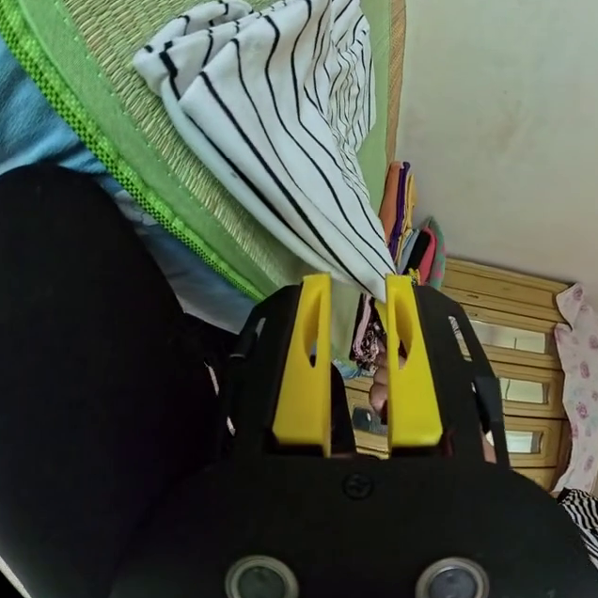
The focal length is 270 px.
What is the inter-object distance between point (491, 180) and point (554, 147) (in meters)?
0.57

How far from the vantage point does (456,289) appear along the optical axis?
2473 mm

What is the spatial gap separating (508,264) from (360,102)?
284.8cm

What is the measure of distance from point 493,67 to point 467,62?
0.15 metres

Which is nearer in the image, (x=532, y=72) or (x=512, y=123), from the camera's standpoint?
(x=532, y=72)

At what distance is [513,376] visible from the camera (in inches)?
80.93

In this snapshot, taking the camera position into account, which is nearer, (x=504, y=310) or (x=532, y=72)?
(x=532, y=72)

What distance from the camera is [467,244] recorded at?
7.604ft

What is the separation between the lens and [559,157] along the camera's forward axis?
3.391ft

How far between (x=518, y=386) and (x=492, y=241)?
1.56 meters

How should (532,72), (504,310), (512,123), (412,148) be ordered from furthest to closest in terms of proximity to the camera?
(504,310), (412,148), (512,123), (532,72)

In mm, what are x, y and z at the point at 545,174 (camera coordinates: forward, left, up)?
(1212, -1721, 903)

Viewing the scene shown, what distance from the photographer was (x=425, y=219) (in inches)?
86.76

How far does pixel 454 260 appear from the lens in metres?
2.59

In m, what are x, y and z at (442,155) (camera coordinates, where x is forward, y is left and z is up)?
(1.541, -0.987, 1.038)

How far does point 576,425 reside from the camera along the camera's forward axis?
1474 millimetres

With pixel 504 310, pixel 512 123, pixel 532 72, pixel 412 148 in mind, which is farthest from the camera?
pixel 504 310

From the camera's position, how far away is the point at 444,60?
3.094 ft

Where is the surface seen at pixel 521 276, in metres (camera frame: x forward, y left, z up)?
(2.320, -2.510, 0.231)

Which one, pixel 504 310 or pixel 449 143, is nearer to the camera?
pixel 449 143

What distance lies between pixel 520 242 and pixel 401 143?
1.58 metres

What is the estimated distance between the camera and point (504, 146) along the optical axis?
1.22 m

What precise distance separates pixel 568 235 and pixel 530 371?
1463 mm
